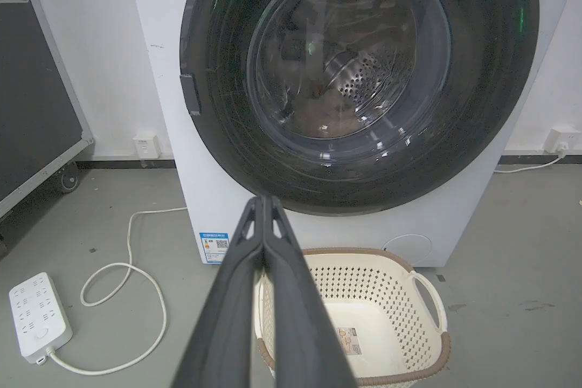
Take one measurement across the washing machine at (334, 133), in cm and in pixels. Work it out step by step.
True size ≈ 60.4 cm
Edge pixels: (168, 133), (510, 133)
Apparent size = 510 − 168 = 342 px
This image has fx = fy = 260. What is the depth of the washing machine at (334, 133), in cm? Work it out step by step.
Distance from the camera = focal length × true size / apparent size = 260 × 60.4 / 342 = 45.9 cm
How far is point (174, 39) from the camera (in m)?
0.393
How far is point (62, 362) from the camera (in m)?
0.525
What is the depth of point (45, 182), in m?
1.036
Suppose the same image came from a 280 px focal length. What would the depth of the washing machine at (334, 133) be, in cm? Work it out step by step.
Distance from the camera = focal length × true size / apparent size = 280 × 60.4 / 342 = 49.5 cm
